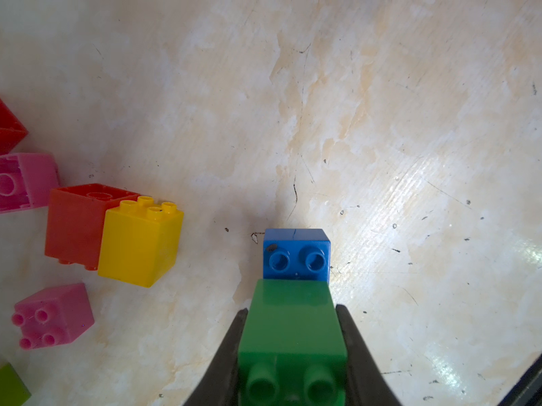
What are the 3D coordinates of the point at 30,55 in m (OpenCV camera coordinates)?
(-0.151, -0.087, 0.151)

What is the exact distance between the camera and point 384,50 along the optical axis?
13.7 centimetres

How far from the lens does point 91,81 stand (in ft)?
0.498

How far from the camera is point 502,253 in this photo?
0.154m

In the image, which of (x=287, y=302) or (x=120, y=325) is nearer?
(x=287, y=302)

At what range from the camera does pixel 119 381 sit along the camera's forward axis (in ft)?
0.623

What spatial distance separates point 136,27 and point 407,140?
18.6 cm

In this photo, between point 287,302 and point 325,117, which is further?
point 325,117

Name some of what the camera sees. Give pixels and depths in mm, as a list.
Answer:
- blue brick [296, 252]: 102 mm
- dark green lego brick [291, 326]: 76 mm

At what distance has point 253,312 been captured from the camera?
8.3 cm

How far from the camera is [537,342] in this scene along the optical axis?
0.164 m

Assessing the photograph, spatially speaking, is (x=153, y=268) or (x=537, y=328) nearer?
(x=153, y=268)

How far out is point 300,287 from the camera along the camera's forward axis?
0.096 m

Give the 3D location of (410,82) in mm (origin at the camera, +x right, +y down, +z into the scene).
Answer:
(91, -74, 139)

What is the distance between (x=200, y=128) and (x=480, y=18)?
0.624 feet

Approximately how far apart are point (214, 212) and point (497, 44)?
21.2 cm

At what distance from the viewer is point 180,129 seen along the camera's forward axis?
0.154m

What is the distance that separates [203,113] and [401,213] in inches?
5.88
